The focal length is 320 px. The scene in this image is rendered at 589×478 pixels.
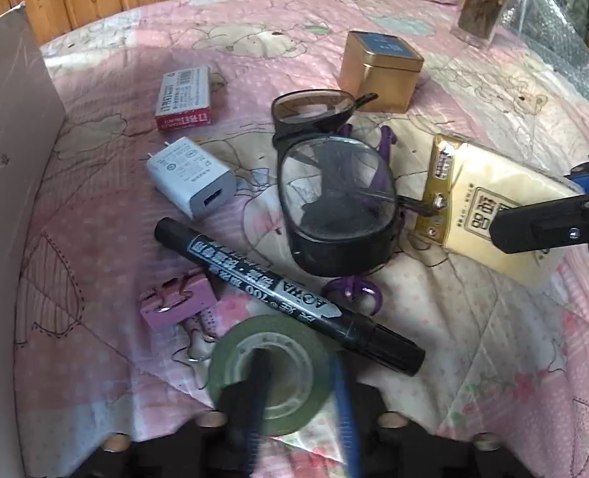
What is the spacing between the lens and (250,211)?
0.520 ft

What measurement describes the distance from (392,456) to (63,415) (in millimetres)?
143

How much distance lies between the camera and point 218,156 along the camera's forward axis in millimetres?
176

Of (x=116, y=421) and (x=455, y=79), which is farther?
(x=455, y=79)

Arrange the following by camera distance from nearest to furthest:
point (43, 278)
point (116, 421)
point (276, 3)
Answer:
point (116, 421) < point (43, 278) < point (276, 3)

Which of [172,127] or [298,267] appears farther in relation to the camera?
[172,127]

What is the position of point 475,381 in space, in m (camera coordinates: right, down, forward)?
(0.085, 0.064, 0.120)

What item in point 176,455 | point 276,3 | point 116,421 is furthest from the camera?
point 276,3

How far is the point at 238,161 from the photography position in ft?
0.575

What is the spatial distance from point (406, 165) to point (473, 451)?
159 millimetres

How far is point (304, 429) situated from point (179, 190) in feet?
0.400

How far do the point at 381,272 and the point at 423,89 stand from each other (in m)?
0.171

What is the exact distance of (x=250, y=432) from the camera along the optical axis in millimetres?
71

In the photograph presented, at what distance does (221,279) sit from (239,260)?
0.013 m

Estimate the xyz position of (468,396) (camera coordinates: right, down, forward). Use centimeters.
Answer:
(8.0, 6.9, 11.6)

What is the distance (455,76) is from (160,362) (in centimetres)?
31.7

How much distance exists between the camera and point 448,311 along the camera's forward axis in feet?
0.446

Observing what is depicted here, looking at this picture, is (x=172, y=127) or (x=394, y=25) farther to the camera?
(x=394, y=25)

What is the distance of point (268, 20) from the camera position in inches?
10.89

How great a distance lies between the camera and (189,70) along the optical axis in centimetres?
21.5

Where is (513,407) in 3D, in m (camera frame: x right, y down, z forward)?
(0.108, 0.079, 0.113)

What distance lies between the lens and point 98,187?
0.166 meters

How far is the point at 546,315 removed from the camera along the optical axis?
0.136 meters
